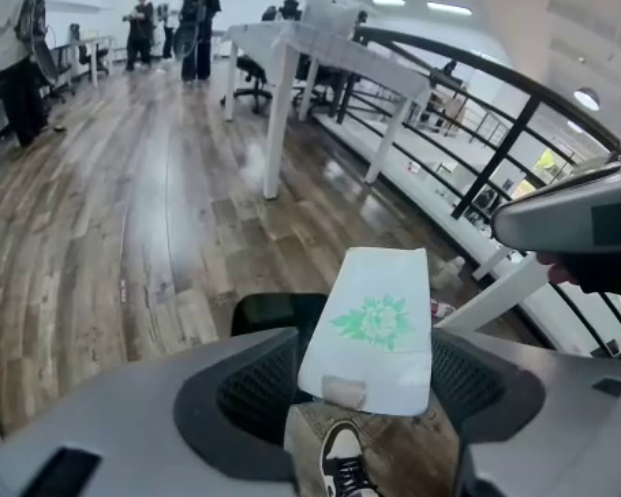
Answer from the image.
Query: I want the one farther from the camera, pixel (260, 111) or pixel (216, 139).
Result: Of pixel (260, 111) and pixel (216, 139), the one with the larger depth is pixel (260, 111).
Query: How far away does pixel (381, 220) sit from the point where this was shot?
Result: Pixel (381, 220) has a depth from the camera of 108.6 centimeters.
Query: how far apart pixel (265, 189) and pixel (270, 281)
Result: The actual distance between pixel (265, 189) and pixel (270, 281) is close to 47.2 centimeters.
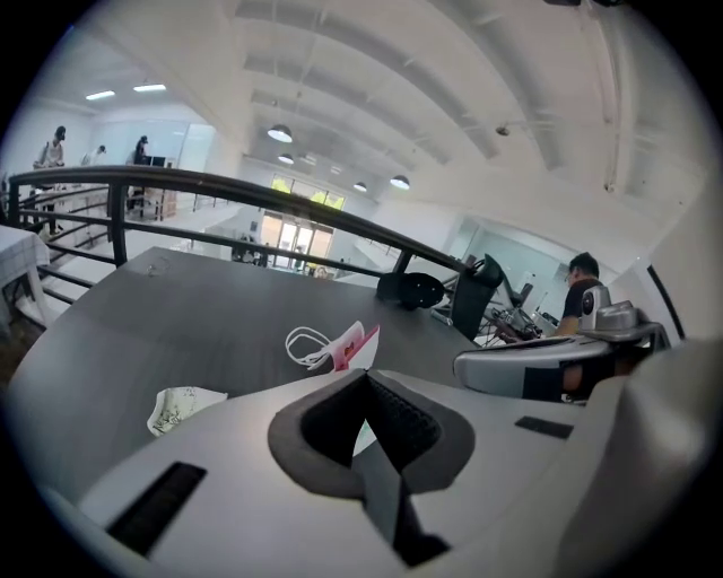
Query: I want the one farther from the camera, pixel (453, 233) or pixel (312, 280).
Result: Of pixel (453, 233) and pixel (312, 280), the one with the larger depth is pixel (453, 233).
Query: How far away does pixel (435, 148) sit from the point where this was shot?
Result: Pixel (435, 148) has a depth from the camera of 362.8 centimeters.
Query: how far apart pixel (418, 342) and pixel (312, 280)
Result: The actual distance between pixel (418, 342) and pixel (312, 280) is close to 42.7 centimeters.
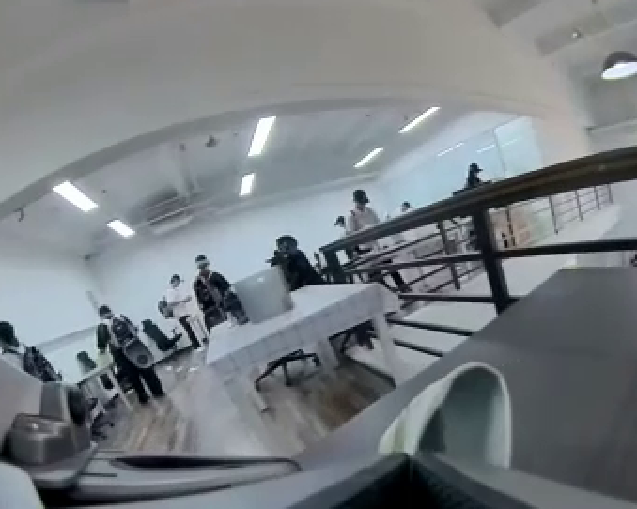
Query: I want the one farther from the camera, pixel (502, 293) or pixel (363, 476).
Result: Of pixel (502, 293) and pixel (363, 476), the one with the larger depth is pixel (502, 293).
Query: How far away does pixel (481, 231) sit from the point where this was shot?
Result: Pixel (481, 231) has a depth from the camera of 89.0 centimeters.
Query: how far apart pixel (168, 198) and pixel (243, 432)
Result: The actual distance between pixel (168, 198) and pixel (243, 432) is close to 552.2 centimeters.
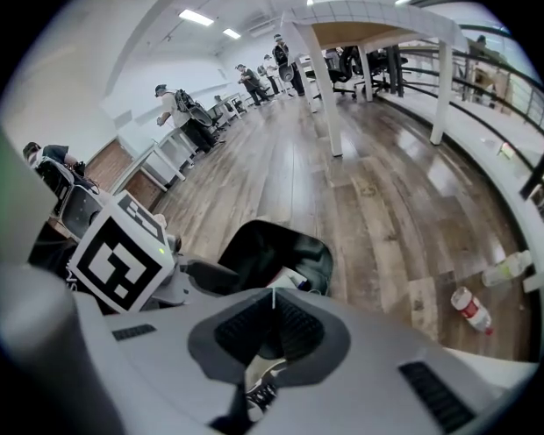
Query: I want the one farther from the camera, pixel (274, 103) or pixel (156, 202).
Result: Of pixel (274, 103) and pixel (156, 202), the one with the larger depth is pixel (274, 103).
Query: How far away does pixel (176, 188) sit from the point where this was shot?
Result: Pixel (176, 188) has a depth from the camera of 185.7 centimeters.
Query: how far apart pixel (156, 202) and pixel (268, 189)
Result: The actual distance between pixel (156, 202) and pixel (268, 189) is close to 245.9 centimeters.
